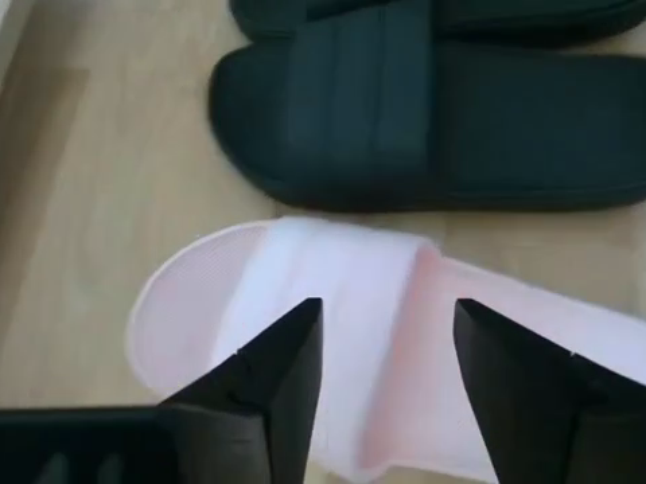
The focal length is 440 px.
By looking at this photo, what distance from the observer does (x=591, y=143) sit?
0.20 meters

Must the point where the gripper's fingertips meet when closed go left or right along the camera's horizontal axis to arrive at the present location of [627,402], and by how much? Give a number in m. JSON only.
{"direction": "right", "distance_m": 0.024}

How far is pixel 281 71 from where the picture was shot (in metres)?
0.24

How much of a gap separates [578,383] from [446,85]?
190 mm

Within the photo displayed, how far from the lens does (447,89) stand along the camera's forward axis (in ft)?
0.72

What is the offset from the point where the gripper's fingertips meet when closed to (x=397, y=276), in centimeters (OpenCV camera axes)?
(1.3, -0.6, 7.2)

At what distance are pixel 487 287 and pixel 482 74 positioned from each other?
0.11m

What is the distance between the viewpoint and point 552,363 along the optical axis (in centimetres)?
6.9

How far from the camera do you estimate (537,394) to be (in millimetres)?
67

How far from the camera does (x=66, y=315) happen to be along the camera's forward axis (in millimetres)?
252

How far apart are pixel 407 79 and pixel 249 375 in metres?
0.15

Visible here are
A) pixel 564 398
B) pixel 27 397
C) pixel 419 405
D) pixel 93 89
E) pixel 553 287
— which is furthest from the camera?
pixel 93 89

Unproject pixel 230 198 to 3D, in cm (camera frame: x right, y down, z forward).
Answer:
(-5.2, -2.5, 25.4)

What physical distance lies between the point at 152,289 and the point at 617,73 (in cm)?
25.2

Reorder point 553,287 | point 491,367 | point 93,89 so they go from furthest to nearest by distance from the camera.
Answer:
point 93,89 > point 553,287 > point 491,367

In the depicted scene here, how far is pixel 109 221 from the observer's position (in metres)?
0.26

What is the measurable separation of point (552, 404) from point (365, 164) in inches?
5.53

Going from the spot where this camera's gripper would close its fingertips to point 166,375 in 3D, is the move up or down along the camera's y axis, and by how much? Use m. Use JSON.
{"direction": "down", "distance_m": 0.043}

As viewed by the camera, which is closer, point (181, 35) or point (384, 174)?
point (384, 174)

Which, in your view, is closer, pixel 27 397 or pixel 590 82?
pixel 590 82

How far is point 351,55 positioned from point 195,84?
129mm

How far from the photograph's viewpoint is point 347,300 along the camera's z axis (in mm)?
178

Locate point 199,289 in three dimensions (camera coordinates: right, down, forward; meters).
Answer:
(-0.060, 0.024, 0.219)

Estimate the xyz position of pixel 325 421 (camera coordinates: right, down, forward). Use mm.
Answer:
(1, 68, 165)

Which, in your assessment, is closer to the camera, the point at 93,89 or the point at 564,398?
the point at 564,398

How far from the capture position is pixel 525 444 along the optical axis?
7.0 centimetres

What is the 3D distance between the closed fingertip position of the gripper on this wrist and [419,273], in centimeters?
8.6
